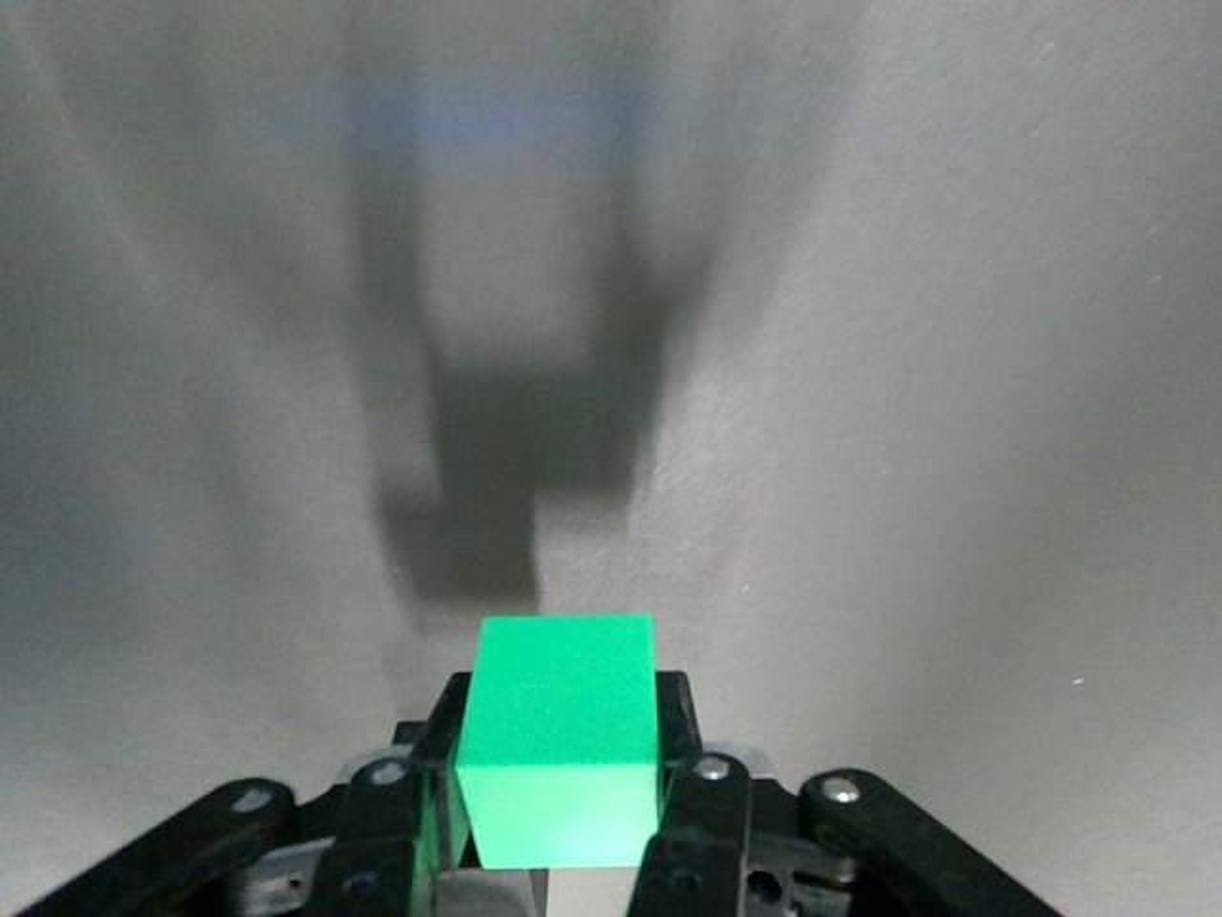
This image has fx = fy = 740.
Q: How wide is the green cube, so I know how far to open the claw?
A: Around 0.03 m
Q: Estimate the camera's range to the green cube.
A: Around 0.13 m
